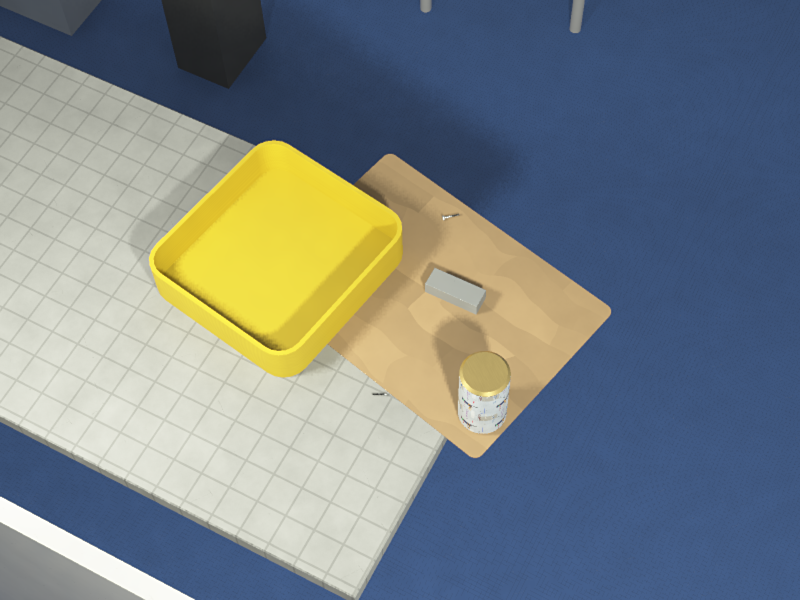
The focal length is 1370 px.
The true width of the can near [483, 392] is 0.2 ft.
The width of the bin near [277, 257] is 0.9 ft.
